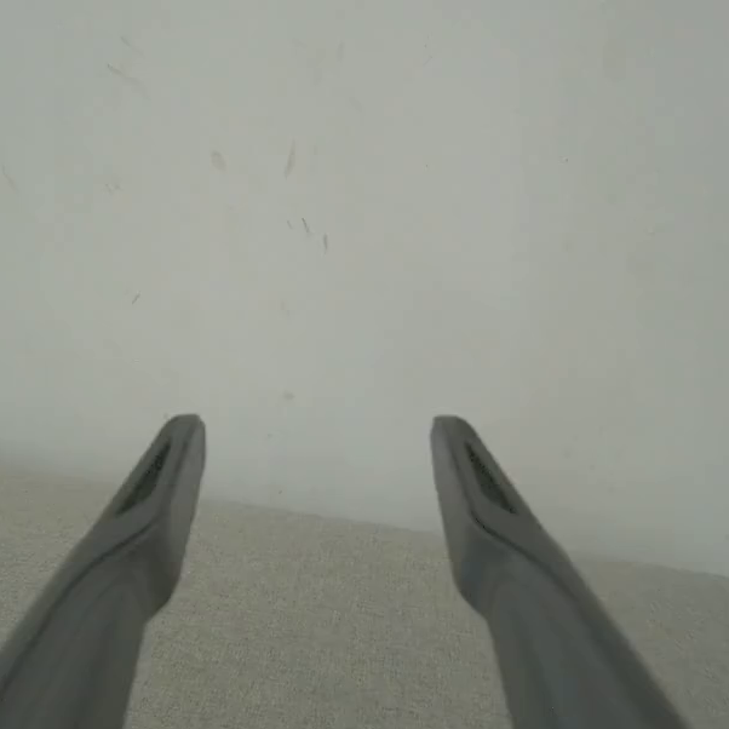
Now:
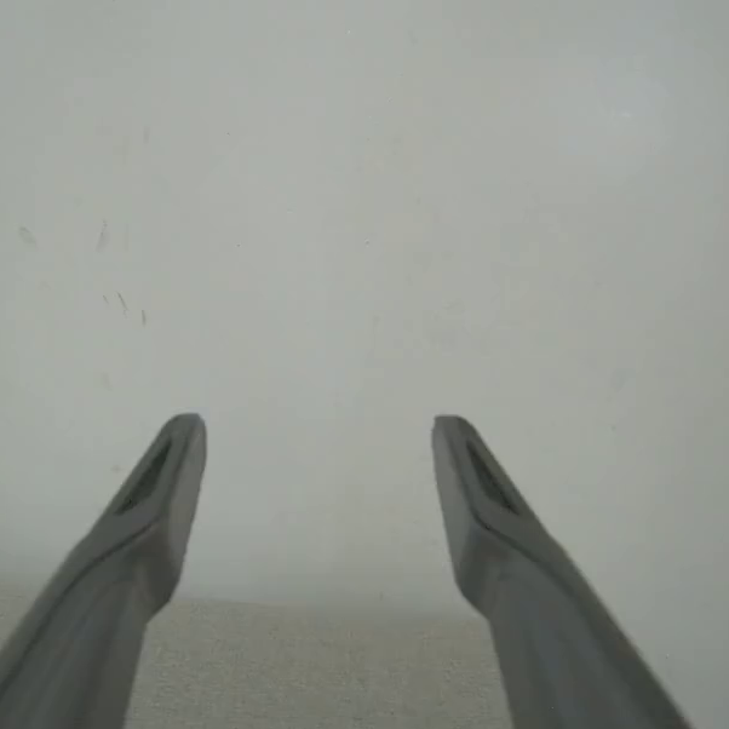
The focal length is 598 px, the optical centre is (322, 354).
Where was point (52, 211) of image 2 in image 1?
[244, 134]
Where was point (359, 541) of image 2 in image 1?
[531, 484]
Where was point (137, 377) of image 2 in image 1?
[316, 304]
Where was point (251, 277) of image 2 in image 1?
[439, 201]
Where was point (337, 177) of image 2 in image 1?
[541, 90]
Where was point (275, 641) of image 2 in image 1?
hidden
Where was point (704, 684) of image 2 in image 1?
out of view
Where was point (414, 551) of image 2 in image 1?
[590, 498]
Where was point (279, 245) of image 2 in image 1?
[472, 165]
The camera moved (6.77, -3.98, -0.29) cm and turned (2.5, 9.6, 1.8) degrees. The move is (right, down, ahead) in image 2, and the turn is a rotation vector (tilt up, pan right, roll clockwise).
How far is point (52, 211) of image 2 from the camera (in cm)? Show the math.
Match in image 1: (244, 134)
Lens distortion: small
Corrected for the turn = (244, 134) rotated by (-2.5, -9.6, -1.8) degrees = (134, 160)
Parallax in x = 134 - 52 = 82 px
Pixels from centre = 134 - 322 = -188 px
Depth = (focal length * move right - pixels from centre * move ahead) / parallax = (598 * 6.77 - (-188) * (-0.29)) / 82 = (4048.46 - 54.52) / 82 = 3993.94 / 82 = 48.7 cm
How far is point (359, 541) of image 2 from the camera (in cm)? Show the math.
Match in image 1: (531, 484)
Lens distortion: small
Corrected for the turn = (531, 484) rotated by (-2.5, -9.6, -1.8) degrees = (430, 500)
Parallax in x = 430 - 359 = 71 px
Pixels from centre = 430 - 322 = 108 px
Depth = (focal length * move right - pixels from centre * move ahead) / parallax = (598 * 6.77 - 108 * (-0.29)) / 71 = (4048.46 - (-31.32)) / 71 = 4079.78 / 71 = 57.5 cm
